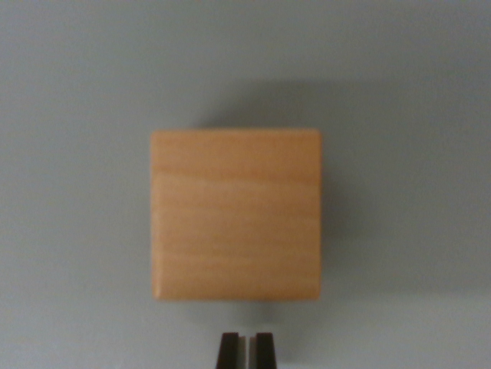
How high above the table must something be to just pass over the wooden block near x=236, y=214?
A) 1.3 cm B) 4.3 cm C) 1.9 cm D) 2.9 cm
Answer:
B
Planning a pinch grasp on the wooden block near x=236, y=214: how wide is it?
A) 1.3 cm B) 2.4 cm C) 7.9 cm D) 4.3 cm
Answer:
D
